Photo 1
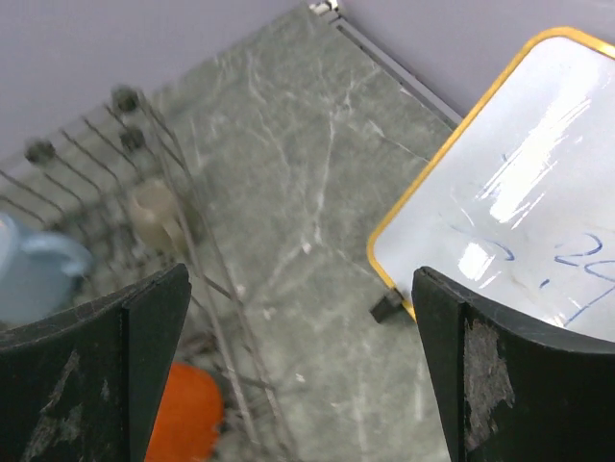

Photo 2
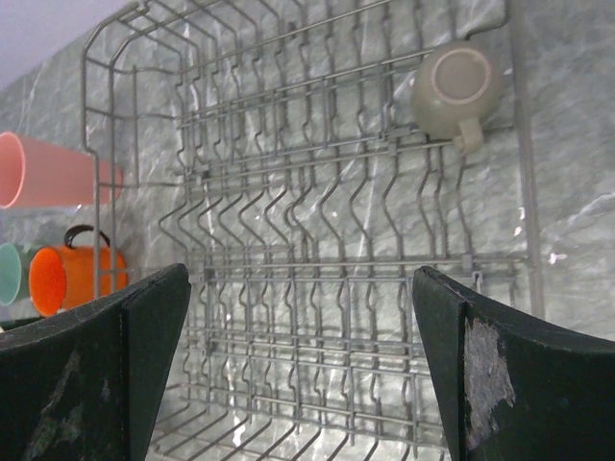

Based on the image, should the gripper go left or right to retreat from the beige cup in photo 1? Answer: Right
